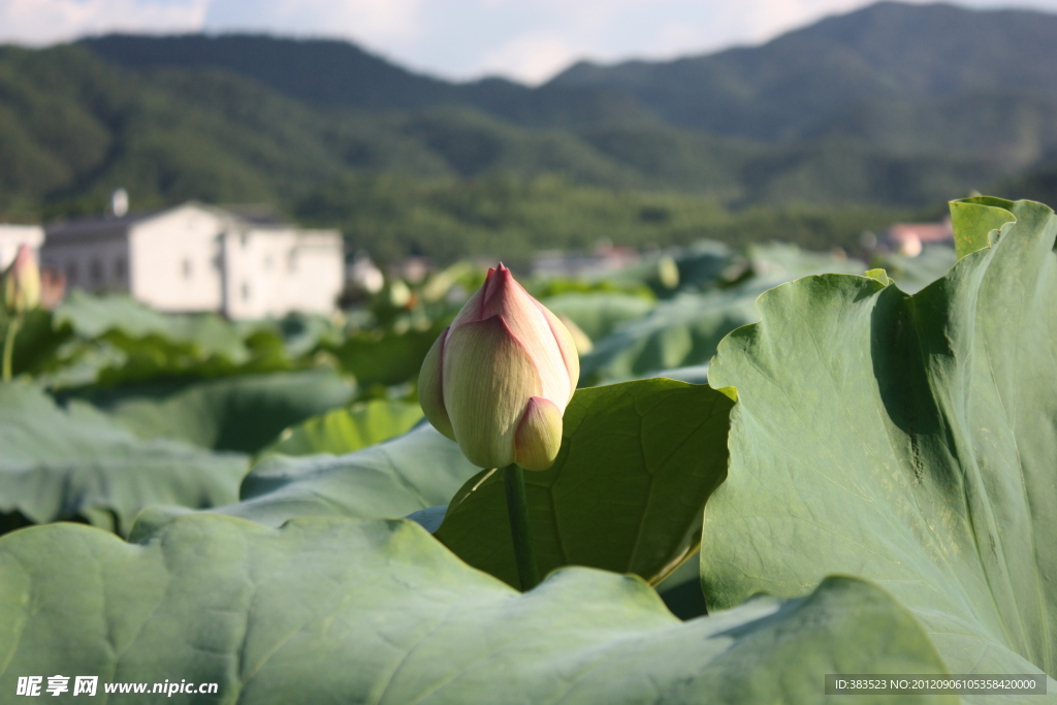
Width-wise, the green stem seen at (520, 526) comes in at 0.9 cm.
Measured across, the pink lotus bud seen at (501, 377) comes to 8.5 cm.
